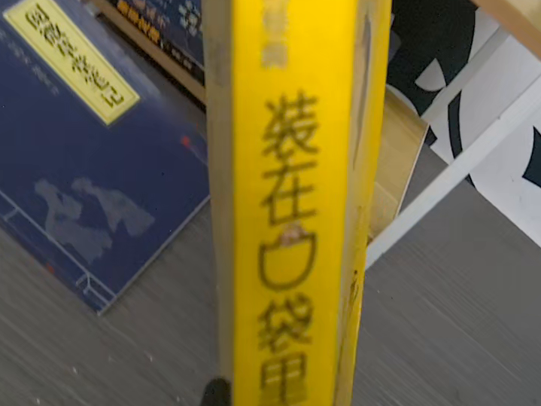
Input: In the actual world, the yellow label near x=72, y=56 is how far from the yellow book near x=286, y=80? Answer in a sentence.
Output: Between the yellow label near x=72, y=56 and the yellow book near x=286, y=80, the distance is 32.4 cm.
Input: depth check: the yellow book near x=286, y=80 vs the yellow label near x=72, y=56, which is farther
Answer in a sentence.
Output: Between the yellow book near x=286, y=80 and the yellow label near x=72, y=56, the one lying at greater depth is the yellow label.
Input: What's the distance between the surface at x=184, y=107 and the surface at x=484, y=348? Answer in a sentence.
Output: Between the surface at x=184, y=107 and the surface at x=484, y=348, the distance is 30.8 cm.
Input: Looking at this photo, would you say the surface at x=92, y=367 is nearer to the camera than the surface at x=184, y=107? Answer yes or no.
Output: yes
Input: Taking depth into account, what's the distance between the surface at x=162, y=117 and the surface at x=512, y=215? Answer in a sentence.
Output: The 3D distance between the surface at x=162, y=117 and the surface at x=512, y=215 comes to 45.8 cm.
